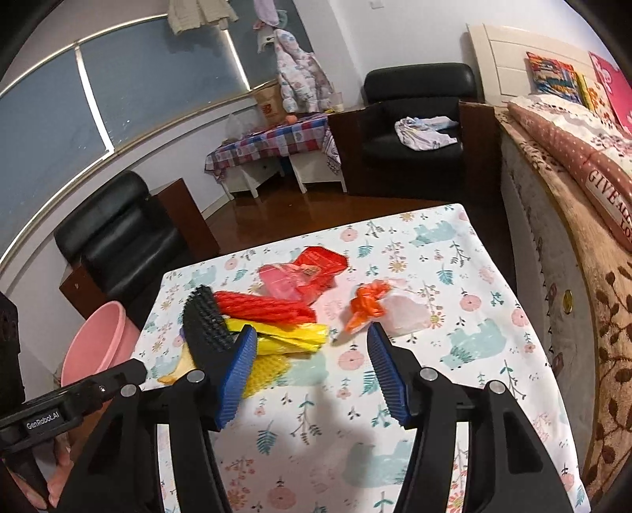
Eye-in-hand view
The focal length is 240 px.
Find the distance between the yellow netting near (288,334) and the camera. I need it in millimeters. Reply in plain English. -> In camera coordinates, the yellow netting near (288,334) has a depth of 201 mm.
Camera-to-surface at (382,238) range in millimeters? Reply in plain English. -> The z-distance from the camera to the surface at (382,238) is 312 mm.
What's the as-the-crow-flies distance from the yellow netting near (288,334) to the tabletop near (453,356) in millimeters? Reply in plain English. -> A straight line from the yellow netting near (288,334) to the tabletop near (453,356) would be 144 mm long.
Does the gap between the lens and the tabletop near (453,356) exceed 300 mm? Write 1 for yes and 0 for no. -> 0
